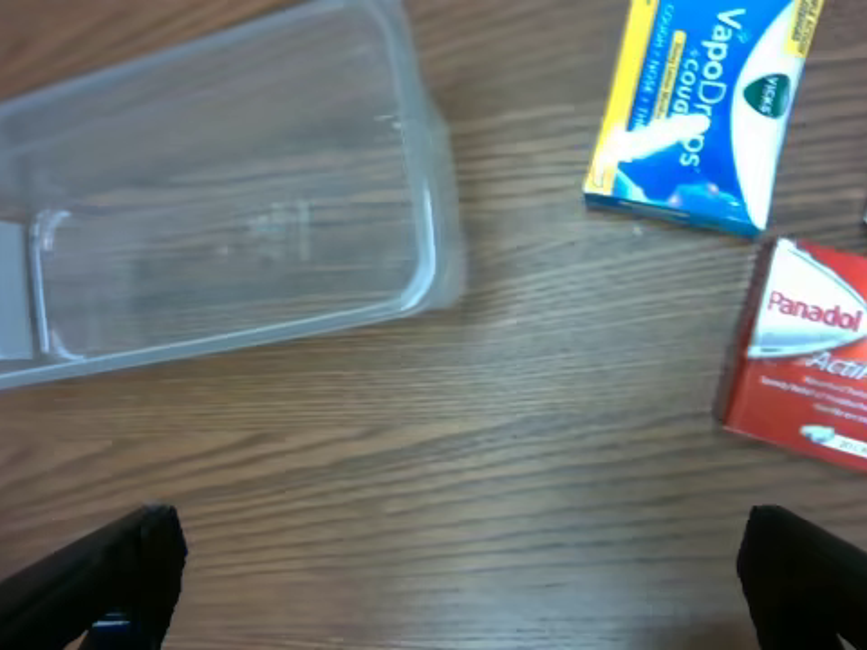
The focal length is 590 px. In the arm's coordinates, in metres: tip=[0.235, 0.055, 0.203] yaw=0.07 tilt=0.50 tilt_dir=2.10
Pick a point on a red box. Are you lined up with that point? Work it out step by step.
Red box: pixel (849, 313)
Spot straight below the gripper: (551, 396)
Gap right in the image ≈ 0.126 m
Gap up in the image ≈ 0.042 m
Image right, in the arm's axes = (cos(yaw), sin(yaw)) = (cos(0.07), sin(0.07)) = (0.998, 0.070)
Image up, in the arm's axes = (-sin(yaw), cos(yaw)) = (-0.070, 0.998)
Move = gap right × image right + gap up × image up = 0.126 × (0.998, 0.070) + 0.042 × (-0.070, 0.998) = (0.123, 0.051) m
Target = tip + move = (0.235, 0.055) + (0.123, 0.051) = (0.358, 0.106) m
Distance to move = √(0.123² + 0.051²) = 0.133 m
Lined up (within 0.02 m)? 0.133 ≥ 0.02, so no
